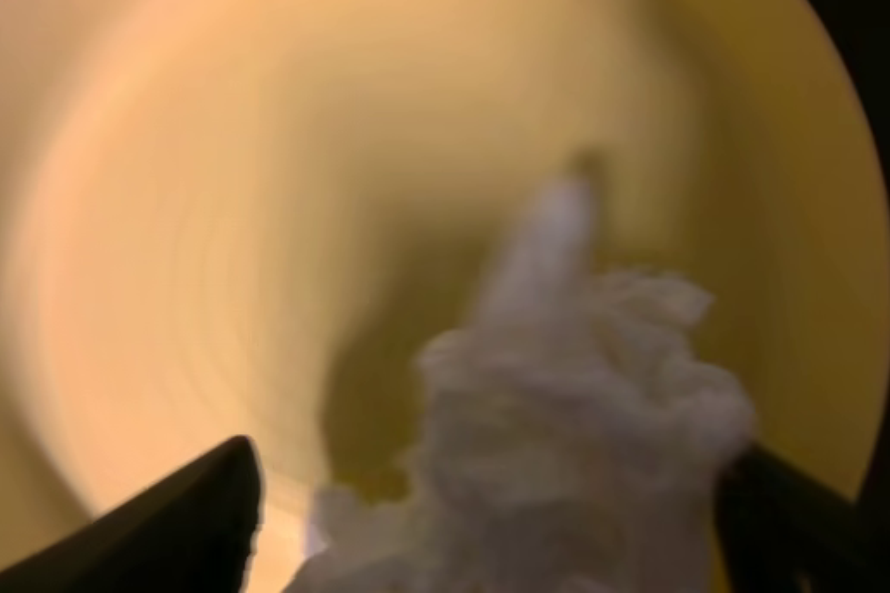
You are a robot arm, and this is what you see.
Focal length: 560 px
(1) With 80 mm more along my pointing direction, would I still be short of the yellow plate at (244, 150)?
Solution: no
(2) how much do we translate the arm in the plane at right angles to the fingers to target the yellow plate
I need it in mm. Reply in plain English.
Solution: 51 mm left and 46 mm up to line up with the yellow plate.
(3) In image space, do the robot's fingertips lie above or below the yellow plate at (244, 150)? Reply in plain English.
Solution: The robot's fingertips appear below the yellow plate at (244, 150) in the picture.
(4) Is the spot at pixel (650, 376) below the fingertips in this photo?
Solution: No.
